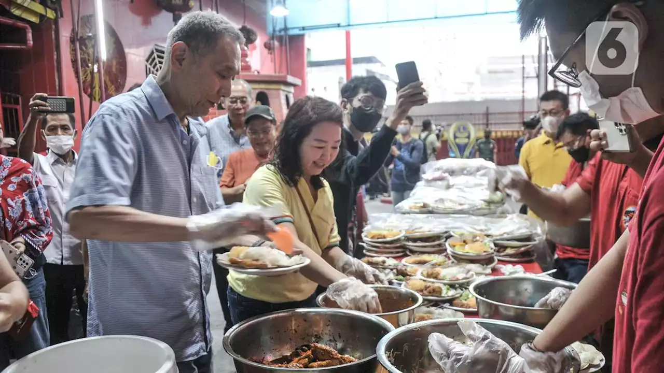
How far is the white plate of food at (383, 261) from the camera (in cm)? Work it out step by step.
Edges: (362, 260), (401, 264)
Physical size ~ 23.2 cm
Size in pixels = sqrt((401 - 362)**2 + (264 - 260)**2) = 39 px
Focal length ~ 450 px
Depth = focal length * physical size / size in pixels = 450 * 23.2 / 39 = 267.7 cm
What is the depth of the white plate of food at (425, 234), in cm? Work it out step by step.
Edges: (404, 234), (447, 232)
Physical size ~ 29.4 cm
Size in pixels = sqrt((447 - 404)**2 + (234 - 232)**2) = 43 px
Depth = focal length * physical size / size in pixels = 450 * 29.4 / 43 = 307.7 cm
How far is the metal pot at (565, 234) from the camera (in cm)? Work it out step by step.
Edges: (546, 233), (590, 233)
Physical size ~ 25.2 cm
Size in pixels = 590 - 546 = 44 px
Depth = focal length * physical size / size in pixels = 450 * 25.2 / 44 = 257.7 cm
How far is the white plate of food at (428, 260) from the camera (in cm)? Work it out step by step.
Edges: (401, 260), (448, 259)
Physical size ~ 28.4 cm
Size in pixels = sqrt((448 - 401)**2 + (260 - 259)**2) = 47 px
Depth = focal length * physical size / size in pixels = 450 * 28.4 / 47 = 271.9 cm
